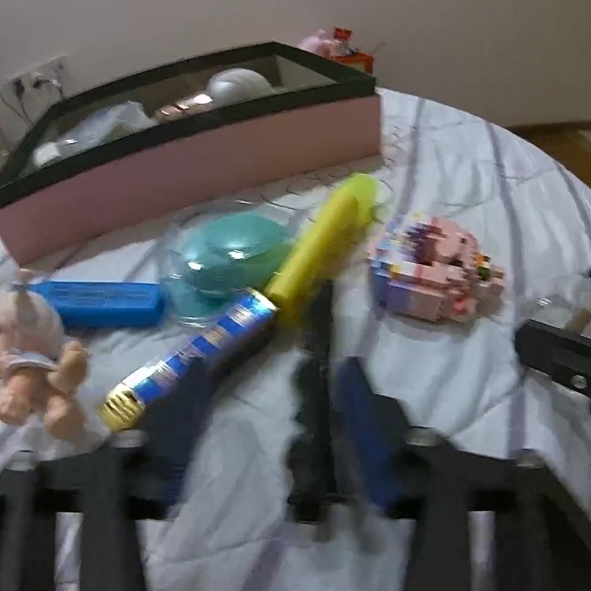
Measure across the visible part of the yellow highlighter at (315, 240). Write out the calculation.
Physical size ~ 1.9 cm
Edge pixels: (304, 232), (336, 256)
Apparent size = sqrt((336 - 304)**2 + (256 - 232)**2) = 40 px
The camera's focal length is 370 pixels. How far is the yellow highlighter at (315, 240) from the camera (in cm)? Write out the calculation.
Depth = focal length * physical size / apparent size = 370 * 1.9 / 40 = 17.6 cm
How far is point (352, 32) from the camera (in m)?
1.251
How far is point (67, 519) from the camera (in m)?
0.098
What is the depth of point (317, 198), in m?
0.224
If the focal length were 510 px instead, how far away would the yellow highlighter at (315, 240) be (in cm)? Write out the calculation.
Depth = focal length * physical size / apparent size = 510 * 1.9 / 40 = 24.2 cm
